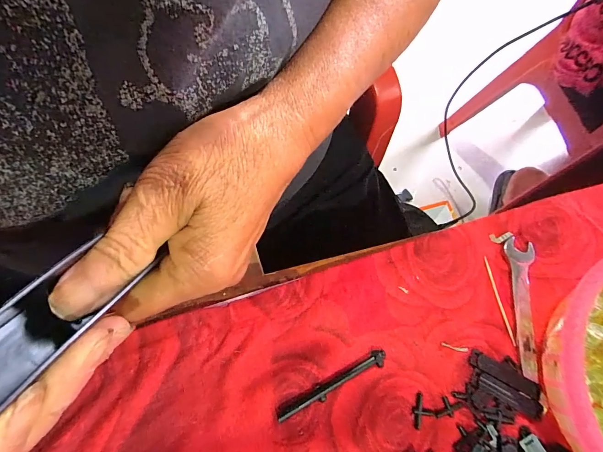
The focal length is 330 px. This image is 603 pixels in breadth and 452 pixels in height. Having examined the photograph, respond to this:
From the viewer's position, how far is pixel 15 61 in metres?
0.117

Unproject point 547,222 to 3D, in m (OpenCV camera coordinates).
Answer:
(0.191, -0.003, 0.254)

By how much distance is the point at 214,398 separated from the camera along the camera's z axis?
209 mm

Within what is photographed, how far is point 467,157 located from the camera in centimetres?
87.8

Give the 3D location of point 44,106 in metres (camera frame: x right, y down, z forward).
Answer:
(-0.096, -0.045, 0.122)

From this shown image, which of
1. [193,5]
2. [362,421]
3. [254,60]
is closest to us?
[193,5]

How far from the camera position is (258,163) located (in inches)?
5.83

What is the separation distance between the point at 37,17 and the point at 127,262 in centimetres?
9.0

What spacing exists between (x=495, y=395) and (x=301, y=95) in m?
0.225

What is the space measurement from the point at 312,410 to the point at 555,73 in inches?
25.12

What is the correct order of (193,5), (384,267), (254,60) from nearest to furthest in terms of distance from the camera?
1. (193,5)
2. (254,60)
3. (384,267)

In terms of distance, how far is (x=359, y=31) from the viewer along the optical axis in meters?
0.176

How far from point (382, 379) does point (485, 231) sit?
13.6cm

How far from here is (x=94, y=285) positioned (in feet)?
0.415

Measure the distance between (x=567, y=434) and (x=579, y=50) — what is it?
0.523 meters

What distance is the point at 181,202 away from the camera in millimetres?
137

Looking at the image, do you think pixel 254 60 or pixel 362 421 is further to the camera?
pixel 362 421

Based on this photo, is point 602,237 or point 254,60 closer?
point 254,60

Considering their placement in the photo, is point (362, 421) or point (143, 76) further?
point (362, 421)

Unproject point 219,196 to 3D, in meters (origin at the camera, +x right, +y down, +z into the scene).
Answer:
(-0.035, -0.012, 0.139)

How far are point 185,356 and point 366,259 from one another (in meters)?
0.141

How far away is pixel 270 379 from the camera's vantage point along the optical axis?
21.5cm

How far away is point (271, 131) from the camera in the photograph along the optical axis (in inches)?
5.96
